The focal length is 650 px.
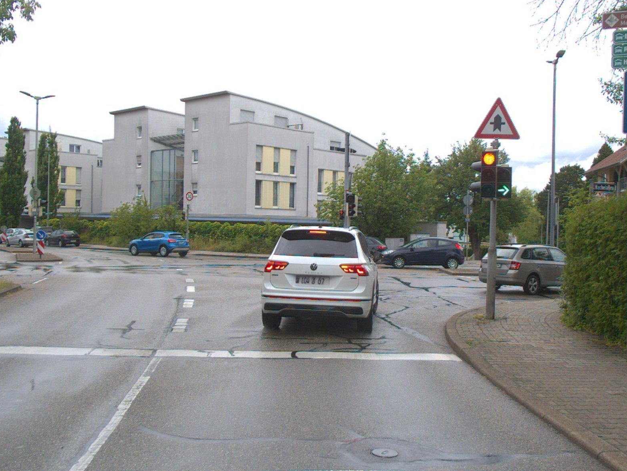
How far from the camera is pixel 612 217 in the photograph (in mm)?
9202

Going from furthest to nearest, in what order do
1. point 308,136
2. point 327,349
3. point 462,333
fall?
point 308,136 > point 462,333 > point 327,349

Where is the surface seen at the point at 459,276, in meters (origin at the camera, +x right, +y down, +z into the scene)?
(5.80, 1.54, 25.54)

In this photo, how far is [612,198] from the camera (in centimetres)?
984

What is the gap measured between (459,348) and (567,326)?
106 inches

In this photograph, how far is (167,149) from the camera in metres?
64.8

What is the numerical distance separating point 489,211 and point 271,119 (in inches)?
867

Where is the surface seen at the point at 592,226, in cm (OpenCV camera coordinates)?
(436, -13, 1005)

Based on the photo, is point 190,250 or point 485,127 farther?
point 190,250

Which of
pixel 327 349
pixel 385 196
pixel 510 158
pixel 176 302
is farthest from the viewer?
pixel 510 158

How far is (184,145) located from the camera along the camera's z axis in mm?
64629

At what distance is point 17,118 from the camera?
7440 centimetres

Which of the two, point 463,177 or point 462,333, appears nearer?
point 462,333

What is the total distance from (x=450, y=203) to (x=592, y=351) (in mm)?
56373

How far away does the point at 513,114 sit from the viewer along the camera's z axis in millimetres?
12000

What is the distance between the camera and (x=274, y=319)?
32.1 ft

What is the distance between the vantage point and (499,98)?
11970 millimetres

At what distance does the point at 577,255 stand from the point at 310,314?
4546 millimetres

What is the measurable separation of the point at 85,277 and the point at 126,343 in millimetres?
12451

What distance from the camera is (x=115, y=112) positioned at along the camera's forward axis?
219 ft

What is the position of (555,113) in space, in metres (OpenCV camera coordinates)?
(10.47, -5.00, 27.81)

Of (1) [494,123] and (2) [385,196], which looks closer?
(1) [494,123]

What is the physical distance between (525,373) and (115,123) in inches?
2594
